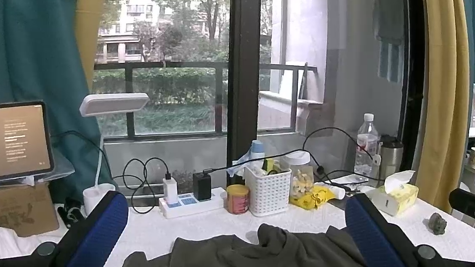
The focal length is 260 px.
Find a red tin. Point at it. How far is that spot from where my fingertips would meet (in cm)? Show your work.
Where the fingertips would meet: pixel (236, 189), depth ~ 13.1 cm
Red tin: pixel (237, 198), depth ~ 61.3 cm
Forward = object depth - fingertip depth = 61.3 - 13.1 = 48.2 cm
Right of the fingertips ~ 0.1 cm
Down from the fingertips ~ 15.2 cm
Straight-line distance = sqrt(forward**2 + right**2 + down**2) = sqrt(48.2**2 + 0.1**2 + 15.2**2) = 50.5 cm
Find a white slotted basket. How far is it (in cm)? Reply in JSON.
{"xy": [266, 191], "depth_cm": 59.7}
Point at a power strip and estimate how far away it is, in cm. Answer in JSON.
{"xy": [193, 205], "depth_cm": 61.1}
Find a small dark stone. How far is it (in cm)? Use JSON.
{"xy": [438, 223], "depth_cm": 43.2}
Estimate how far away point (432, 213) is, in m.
0.52
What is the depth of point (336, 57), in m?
0.81
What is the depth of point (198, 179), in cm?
62.1
